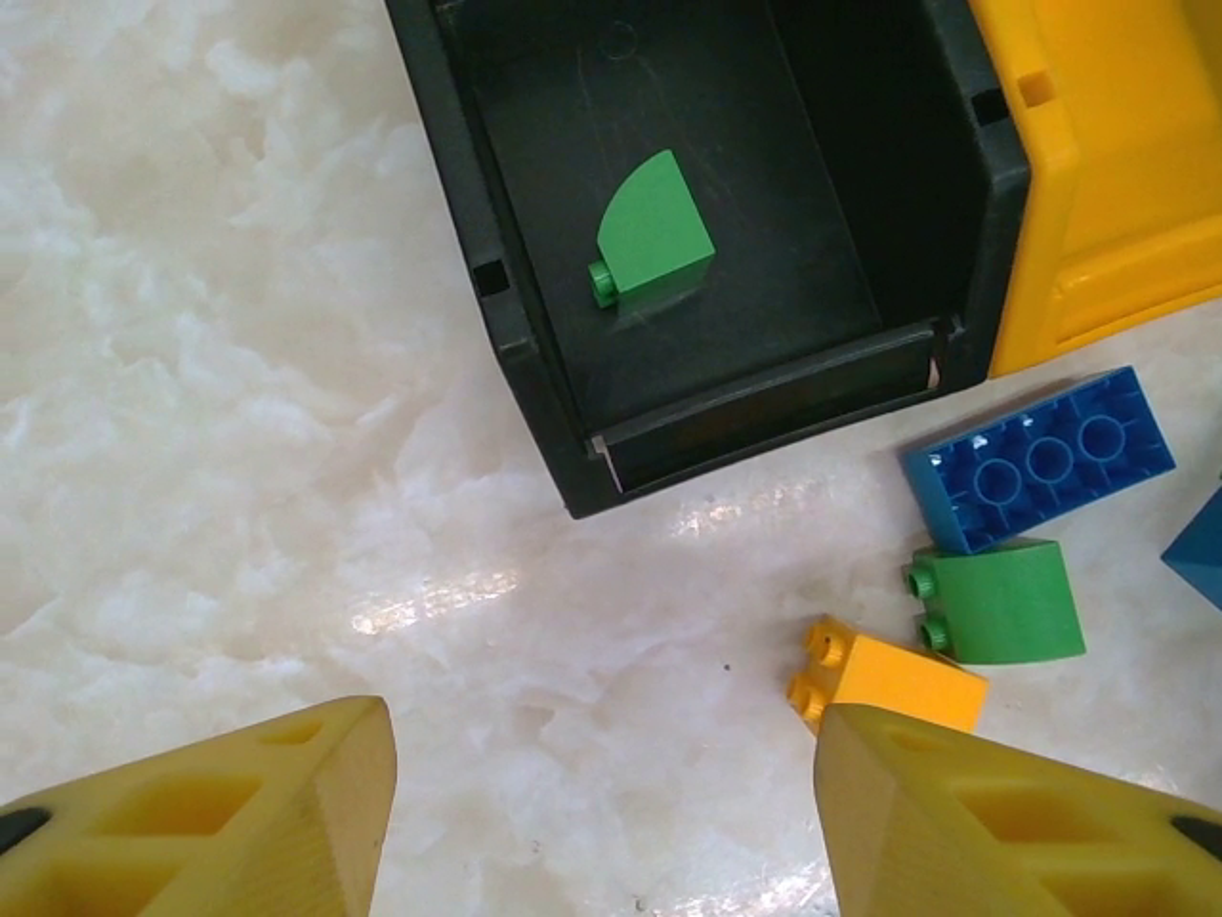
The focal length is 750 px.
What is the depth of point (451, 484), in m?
0.238
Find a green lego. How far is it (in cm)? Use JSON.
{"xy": [999, 606], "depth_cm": 20.8}
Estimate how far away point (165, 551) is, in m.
0.240
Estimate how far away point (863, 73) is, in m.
0.194
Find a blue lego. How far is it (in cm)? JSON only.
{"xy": [1062, 453], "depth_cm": 21.2}
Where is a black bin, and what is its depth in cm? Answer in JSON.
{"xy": [842, 134], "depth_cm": 21.8}
